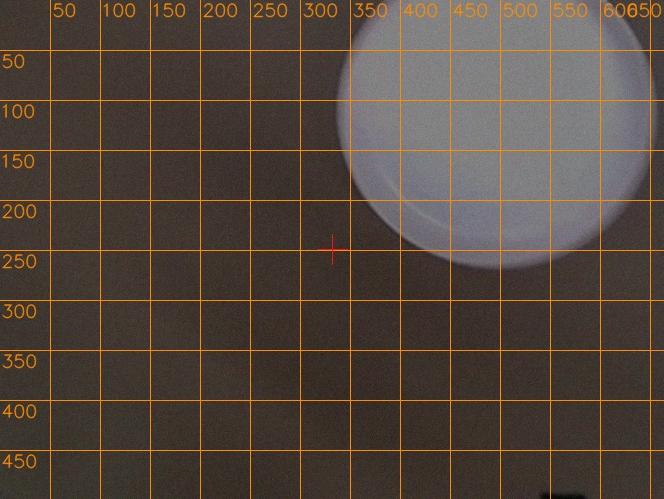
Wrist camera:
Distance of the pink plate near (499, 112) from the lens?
0.557 m.
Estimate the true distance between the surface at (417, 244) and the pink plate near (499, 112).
0.096 m.
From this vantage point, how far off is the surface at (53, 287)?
0.636 m.
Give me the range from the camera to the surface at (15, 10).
0.590 m.
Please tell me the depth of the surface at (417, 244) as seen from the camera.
0.572 m.
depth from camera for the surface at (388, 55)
0.557 m.
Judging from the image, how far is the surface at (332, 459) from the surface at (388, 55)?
0.276 m.
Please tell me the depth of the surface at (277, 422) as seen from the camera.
0.635 m.
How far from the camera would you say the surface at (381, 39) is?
0.553 m.
